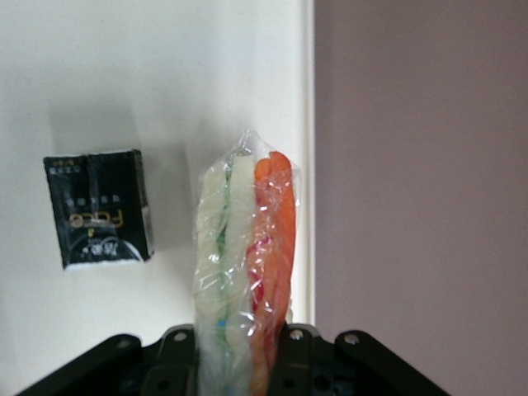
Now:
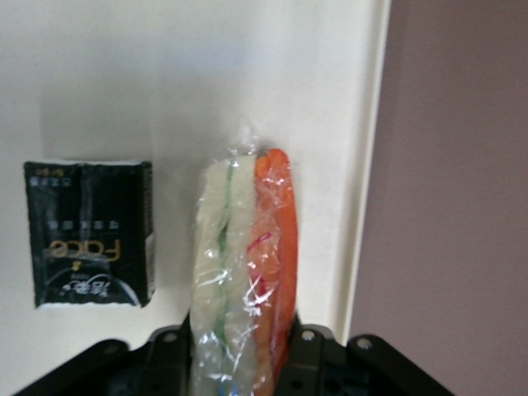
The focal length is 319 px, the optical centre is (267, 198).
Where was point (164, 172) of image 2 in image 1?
[151, 157]
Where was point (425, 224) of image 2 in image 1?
[369, 180]
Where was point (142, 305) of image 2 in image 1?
[144, 260]
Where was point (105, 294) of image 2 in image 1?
[115, 254]
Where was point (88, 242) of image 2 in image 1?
[98, 214]
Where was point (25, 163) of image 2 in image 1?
[45, 158]
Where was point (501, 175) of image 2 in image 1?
[428, 134]
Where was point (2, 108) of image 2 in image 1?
[20, 120]
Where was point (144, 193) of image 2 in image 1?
[137, 173]
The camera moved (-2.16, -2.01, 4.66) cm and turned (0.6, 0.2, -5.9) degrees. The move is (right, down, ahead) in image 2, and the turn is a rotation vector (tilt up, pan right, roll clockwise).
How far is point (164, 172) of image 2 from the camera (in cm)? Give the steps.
In image 1: (151, 157)
Lens distortion: small
Without the rotation = (151, 157) rotated by (-0.6, -0.2, 5.9) degrees = (155, 149)
Parallax in y = 149 - 172 = -23 px
Pixels from centre = 149 - 198 = -49 px
Depth = (focal length * move down - pixels from centre * move ahead) / parallax = (319 * (-2.01) - (-49) * 4.66) / (-23) = (-641.19 - (-228.34)) / (-23) = -412.85 / (-23) = 17.9 cm
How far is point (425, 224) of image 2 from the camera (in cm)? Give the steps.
In image 1: (369, 180)
Lens distortion: small
Without the rotation = (369, 180) rotated by (-0.6, -0.2, 5.9) degrees = (369, 194)
Parallax in x = 369 - 425 = -56 px
Pixels from centre = 369 - 267 = 102 px
Depth = (focal length * move right - pixels from centre * move ahead) / parallax = (319 * (-2.16) - 102 * 4.66) / (-56) = (-689.04 - 475.32) / (-56) = -1164.36 / (-56) = 20.8 cm
